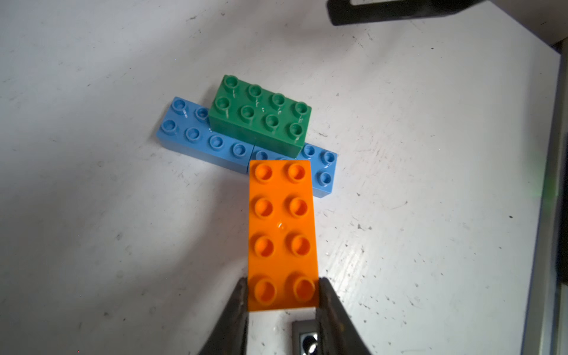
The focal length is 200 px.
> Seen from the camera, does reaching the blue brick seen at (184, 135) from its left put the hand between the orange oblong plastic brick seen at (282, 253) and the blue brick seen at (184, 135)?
no
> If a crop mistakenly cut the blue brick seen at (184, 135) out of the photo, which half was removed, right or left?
left
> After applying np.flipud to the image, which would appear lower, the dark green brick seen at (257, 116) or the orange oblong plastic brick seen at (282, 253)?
the dark green brick
